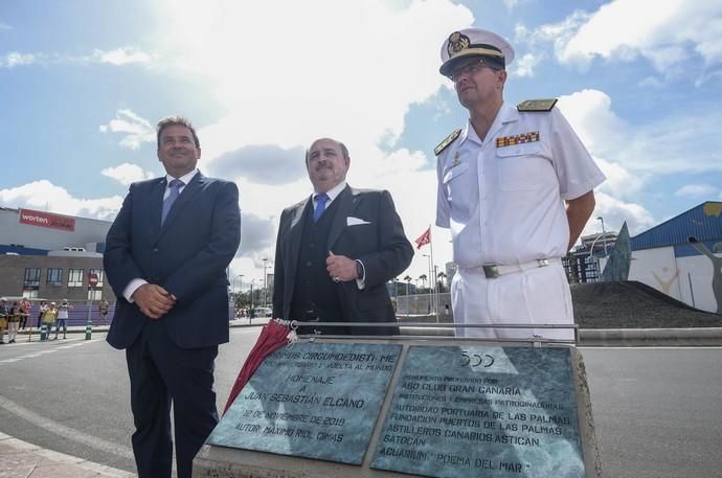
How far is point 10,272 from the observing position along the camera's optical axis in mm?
51719

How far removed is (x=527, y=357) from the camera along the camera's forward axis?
1.54 meters

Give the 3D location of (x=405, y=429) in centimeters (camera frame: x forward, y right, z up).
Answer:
(144, 15, -63)

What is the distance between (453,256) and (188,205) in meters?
1.49

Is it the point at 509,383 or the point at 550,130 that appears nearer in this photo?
the point at 509,383

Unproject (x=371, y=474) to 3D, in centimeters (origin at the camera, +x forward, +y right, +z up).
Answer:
(135, 3, -73)

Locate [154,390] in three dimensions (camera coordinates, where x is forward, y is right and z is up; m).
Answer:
(2.30, -1.08, -0.80)

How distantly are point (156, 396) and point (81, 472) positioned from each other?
3.45 feet

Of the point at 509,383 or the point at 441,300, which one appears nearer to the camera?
the point at 509,383

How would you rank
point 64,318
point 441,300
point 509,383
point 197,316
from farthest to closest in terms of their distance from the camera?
point 441,300, point 64,318, point 197,316, point 509,383

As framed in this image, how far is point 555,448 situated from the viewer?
1.26 meters

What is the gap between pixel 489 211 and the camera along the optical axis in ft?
6.51

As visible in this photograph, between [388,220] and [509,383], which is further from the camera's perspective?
[388,220]

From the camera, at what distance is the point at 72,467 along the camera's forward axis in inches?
113

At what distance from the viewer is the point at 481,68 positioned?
2.09 m

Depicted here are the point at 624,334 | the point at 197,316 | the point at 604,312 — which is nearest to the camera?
the point at 197,316

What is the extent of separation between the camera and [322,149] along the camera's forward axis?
2635mm

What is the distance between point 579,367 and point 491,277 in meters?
0.54

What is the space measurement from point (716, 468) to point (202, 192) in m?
3.62

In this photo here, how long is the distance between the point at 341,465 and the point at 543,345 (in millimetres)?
810

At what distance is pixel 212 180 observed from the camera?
2619 mm

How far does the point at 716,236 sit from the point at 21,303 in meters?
41.2

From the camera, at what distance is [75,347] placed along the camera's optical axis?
496 inches
